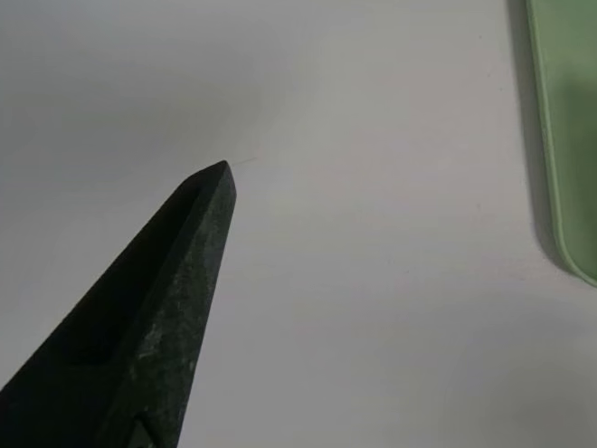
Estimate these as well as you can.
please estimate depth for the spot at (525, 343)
0.298 m.
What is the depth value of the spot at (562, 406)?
0.300 m.
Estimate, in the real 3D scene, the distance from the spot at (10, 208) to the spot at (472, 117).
0.230 m.
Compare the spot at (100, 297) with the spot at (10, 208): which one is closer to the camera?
The spot at (100, 297).
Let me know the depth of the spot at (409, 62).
0.285 m.
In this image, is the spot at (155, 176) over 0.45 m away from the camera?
No.
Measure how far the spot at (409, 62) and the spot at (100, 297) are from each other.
0.231 m.
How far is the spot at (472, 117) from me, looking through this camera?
0.287 m.
